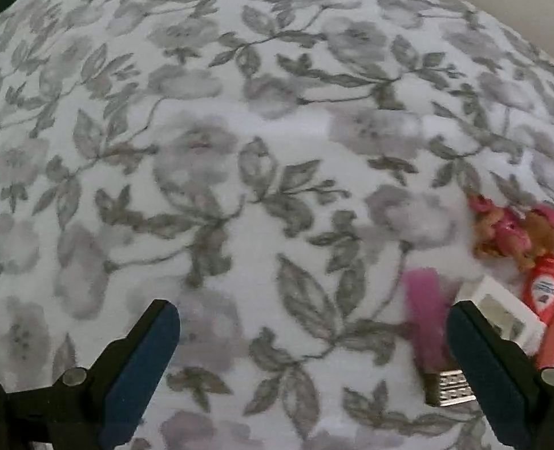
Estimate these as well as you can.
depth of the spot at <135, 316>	201 millimetres.
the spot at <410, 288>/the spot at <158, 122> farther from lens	The spot at <158, 122>.
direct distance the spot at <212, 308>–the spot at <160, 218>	69 millimetres.
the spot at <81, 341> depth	194 millimetres.
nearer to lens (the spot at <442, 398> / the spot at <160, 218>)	The spot at <442, 398>.
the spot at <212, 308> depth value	204 millimetres.
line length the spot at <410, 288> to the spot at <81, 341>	213 millimetres.
